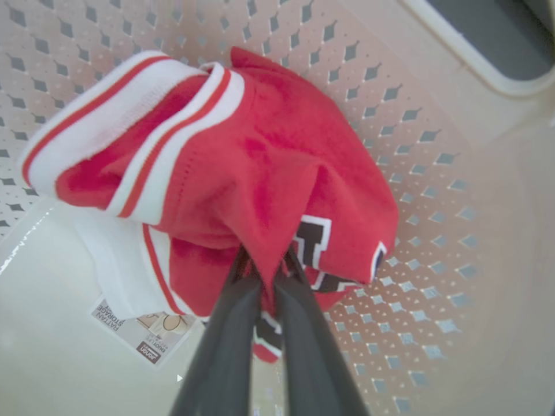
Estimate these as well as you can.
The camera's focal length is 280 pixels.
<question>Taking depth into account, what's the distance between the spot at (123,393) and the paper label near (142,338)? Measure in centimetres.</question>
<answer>3.8 cm</answer>
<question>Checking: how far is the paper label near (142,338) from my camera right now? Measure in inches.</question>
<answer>7.5 in</answer>
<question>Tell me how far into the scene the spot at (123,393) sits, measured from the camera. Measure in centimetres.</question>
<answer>18.7 cm</answer>
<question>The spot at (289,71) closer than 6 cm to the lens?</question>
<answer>No</answer>
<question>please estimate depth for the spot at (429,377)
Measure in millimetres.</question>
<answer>119 mm</answer>
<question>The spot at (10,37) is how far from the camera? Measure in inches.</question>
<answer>3.8 in</answer>
